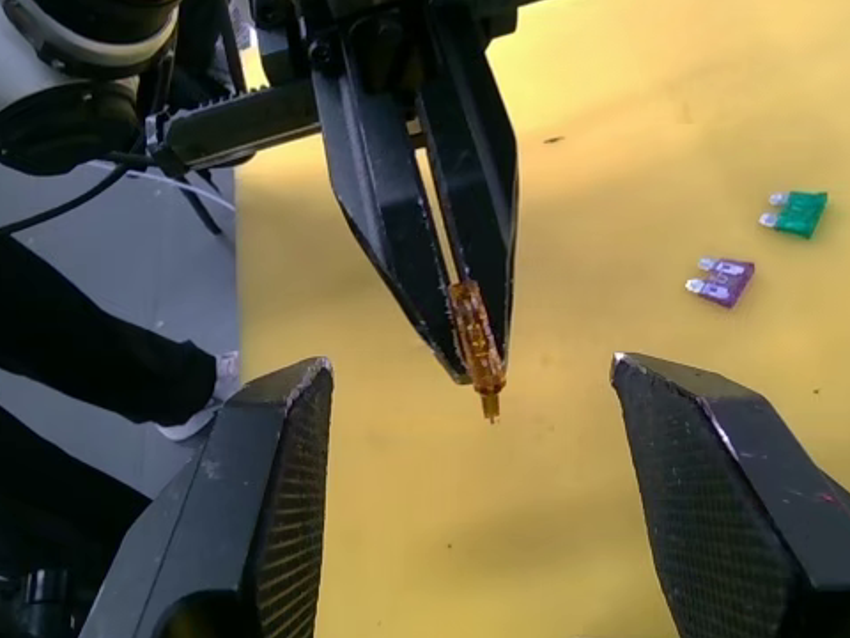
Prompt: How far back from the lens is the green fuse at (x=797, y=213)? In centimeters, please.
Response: 24.8cm

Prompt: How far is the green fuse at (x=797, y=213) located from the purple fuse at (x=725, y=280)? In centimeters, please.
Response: 3.8cm

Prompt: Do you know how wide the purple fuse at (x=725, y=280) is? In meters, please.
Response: 0.018m

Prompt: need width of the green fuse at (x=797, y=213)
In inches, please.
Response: 0.7in

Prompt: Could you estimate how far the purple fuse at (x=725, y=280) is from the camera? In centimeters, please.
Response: 24.4cm

